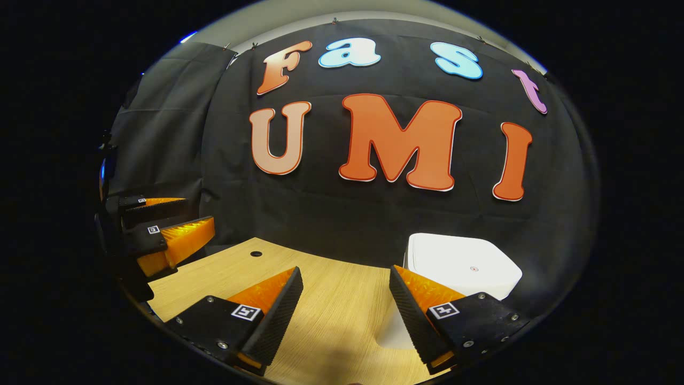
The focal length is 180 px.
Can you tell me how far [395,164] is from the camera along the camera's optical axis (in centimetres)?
45.1

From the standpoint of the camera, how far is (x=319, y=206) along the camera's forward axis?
58.0 centimetres

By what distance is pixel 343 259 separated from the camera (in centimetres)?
63.5

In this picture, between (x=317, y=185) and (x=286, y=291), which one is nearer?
(x=286, y=291)

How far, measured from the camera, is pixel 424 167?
430 millimetres

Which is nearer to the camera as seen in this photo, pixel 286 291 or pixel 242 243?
pixel 286 291

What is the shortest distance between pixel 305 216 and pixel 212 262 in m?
0.440

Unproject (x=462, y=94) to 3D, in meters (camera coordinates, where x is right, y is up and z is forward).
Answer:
(0.347, 0.336, 0.317)

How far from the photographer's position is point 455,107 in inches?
13.35

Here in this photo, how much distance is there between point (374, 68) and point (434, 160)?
362 mm

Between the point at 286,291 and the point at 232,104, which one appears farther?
the point at 232,104

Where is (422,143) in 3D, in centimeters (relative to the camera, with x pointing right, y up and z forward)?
(21.7, 16.6, 40.8)

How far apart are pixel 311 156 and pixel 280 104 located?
0.255 metres

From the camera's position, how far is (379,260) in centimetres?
58.3

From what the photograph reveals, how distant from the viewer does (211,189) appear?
0.562 meters

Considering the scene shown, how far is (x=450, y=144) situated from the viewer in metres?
0.385

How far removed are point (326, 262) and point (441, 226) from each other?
0.443 metres

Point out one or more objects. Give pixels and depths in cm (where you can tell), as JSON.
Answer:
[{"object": "pale wooden desktop", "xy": [331, 299], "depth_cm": 40.8}, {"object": "flat lid", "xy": [470, 262]}, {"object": "black cloth wall", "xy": [374, 214], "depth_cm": 52.7}]
